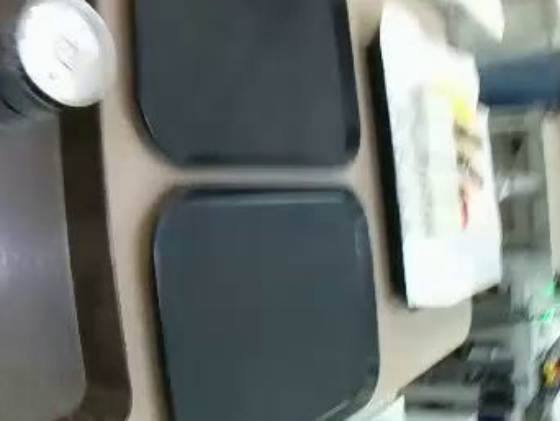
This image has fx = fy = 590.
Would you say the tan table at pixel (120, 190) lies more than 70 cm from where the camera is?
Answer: No
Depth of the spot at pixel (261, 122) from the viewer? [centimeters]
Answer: ~56.6 cm
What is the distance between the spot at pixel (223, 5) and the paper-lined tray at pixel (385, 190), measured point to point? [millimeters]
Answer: ~348 mm
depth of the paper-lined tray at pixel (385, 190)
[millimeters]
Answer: ~771 mm
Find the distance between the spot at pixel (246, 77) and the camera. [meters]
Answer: ~0.555 m
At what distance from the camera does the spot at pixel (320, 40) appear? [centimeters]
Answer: ~66.9 cm
